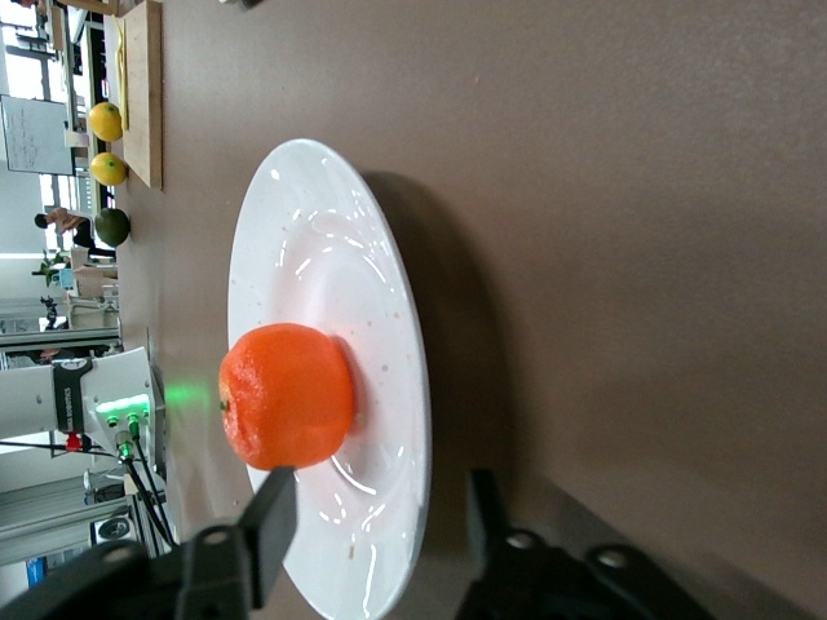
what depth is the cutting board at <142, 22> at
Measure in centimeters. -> 67.5 cm
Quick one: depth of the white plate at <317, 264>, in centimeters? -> 27.9 cm
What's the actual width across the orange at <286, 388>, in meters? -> 0.063 m
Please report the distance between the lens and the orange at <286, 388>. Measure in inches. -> 9.0 in
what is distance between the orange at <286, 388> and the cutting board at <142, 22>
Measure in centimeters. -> 69.5 cm
